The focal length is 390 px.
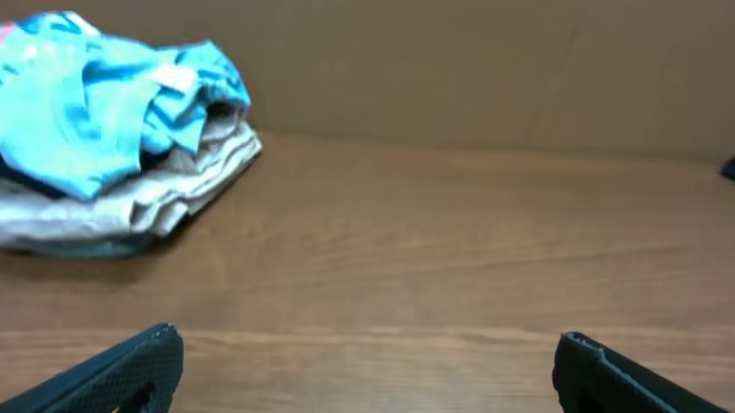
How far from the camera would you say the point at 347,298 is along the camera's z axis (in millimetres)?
324

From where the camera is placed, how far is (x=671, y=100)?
0.633m

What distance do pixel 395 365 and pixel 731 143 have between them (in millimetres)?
809

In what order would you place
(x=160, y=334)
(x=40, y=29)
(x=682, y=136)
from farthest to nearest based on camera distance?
(x=682, y=136) > (x=40, y=29) > (x=160, y=334)

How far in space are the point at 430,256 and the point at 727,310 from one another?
0.289 m

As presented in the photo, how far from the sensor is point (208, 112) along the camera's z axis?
1.411ft

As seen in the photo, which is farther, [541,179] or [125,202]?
[541,179]

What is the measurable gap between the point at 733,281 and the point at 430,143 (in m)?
0.408

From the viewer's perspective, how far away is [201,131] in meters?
0.398

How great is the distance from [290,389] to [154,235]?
18.9 cm

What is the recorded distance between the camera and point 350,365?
10.69 inches

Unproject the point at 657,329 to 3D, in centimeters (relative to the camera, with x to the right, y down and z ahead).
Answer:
(25.4, 10.8, 33.5)

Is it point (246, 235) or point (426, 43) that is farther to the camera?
point (426, 43)

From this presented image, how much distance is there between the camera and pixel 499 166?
588 millimetres

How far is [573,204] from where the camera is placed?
511 mm

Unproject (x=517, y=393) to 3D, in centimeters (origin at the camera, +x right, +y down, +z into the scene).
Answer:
(10.4, 13.0, 26.7)

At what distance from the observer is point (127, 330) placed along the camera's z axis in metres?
0.274

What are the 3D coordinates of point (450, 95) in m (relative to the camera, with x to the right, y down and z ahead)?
(0.126, -0.167, 0.586)

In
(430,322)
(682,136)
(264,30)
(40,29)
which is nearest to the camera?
(430,322)

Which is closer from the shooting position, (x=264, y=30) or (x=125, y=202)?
(x=125, y=202)

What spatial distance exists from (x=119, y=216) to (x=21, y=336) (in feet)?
0.328

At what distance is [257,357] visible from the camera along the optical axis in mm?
268

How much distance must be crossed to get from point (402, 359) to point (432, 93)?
1.368 feet
